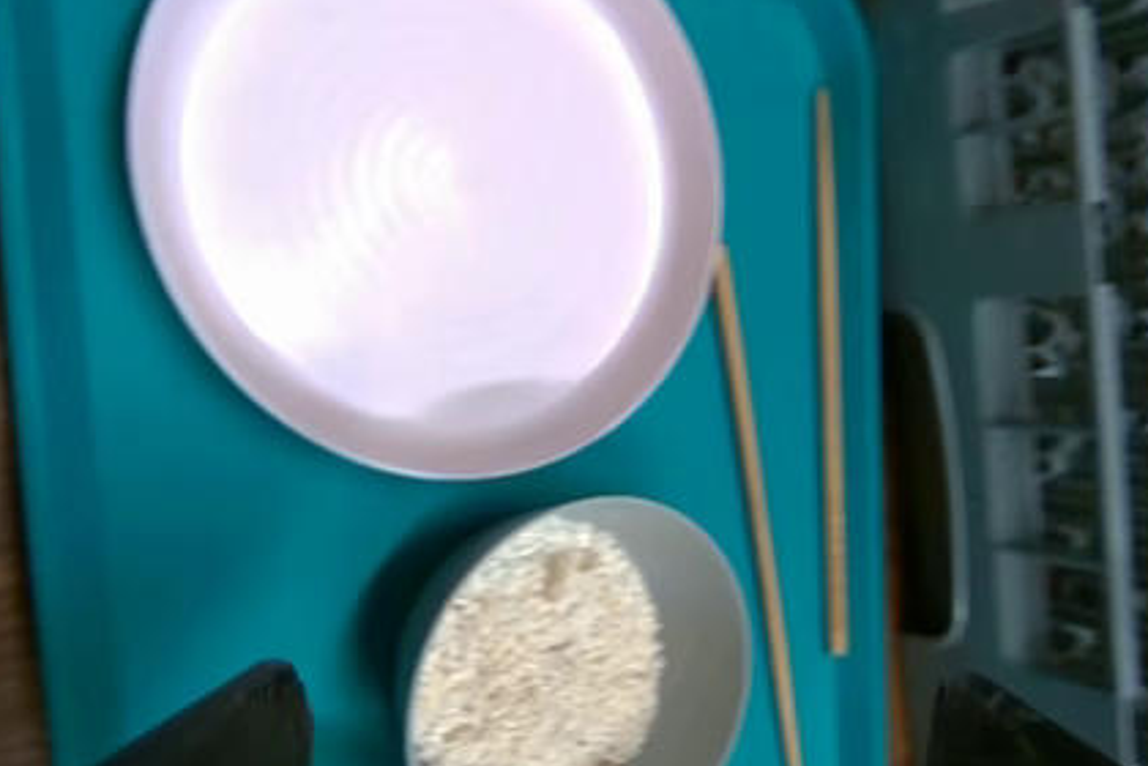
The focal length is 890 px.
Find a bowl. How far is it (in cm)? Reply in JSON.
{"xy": [695, 729], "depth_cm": 30.5}
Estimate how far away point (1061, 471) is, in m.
0.341
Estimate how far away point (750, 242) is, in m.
0.351
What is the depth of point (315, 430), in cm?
24.7
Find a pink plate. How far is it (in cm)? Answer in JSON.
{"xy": [422, 132], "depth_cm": 27.3}
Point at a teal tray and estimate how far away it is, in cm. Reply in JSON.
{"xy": [228, 551], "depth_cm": 25.4}
